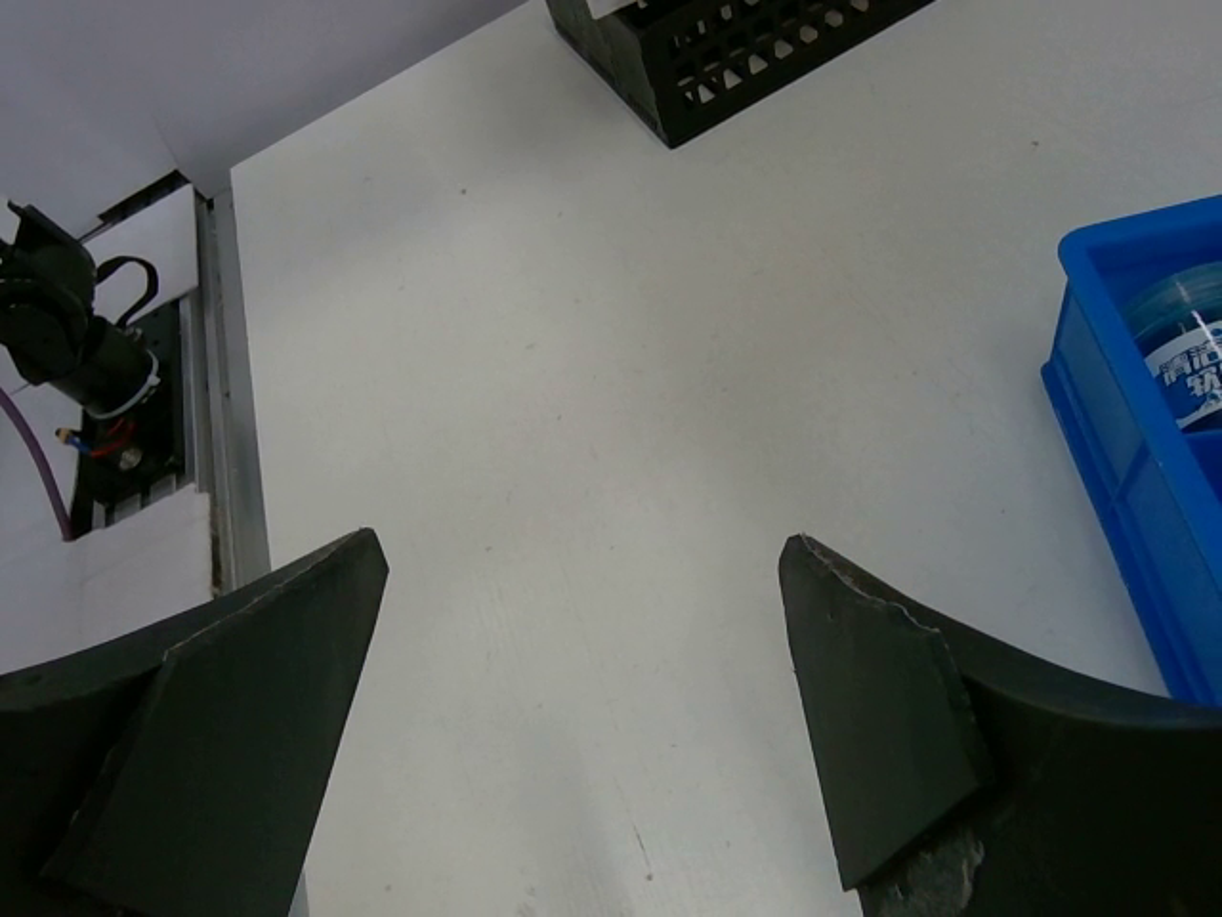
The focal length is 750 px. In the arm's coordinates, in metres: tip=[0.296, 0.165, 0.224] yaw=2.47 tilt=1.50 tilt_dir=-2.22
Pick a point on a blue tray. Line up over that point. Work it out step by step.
Blue tray: at (1152, 476)
Going straight down, the gripper lands at: (735, 782)
Offset right in the image: about 0.169 m
Offset up in the image: about 0.080 m
Image right, in the arm's axes = (cos(yaw), sin(yaw)) = (cos(2.47), sin(2.47)) = (-0.783, 0.622)
Image up, in the arm's axes = (-sin(yaw), cos(yaw)) = (-0.622, -0.783)
Move = offset right * image right + offset up * image up = 0.169 * (-0.783, 0.622) + 0.080 * (-0.622, -0.783) = (-0.182, 0.042) m
New position = tip + move = (0.296, 0.165) + (-0.182, 0.042) = (0.114, 0.207) m
Distance to move = sqrt((-0.182)^2 + 0.042^2) = 0.187 m
Already lined up (within 0.02 m)? 0.187 >= 0.02, so no
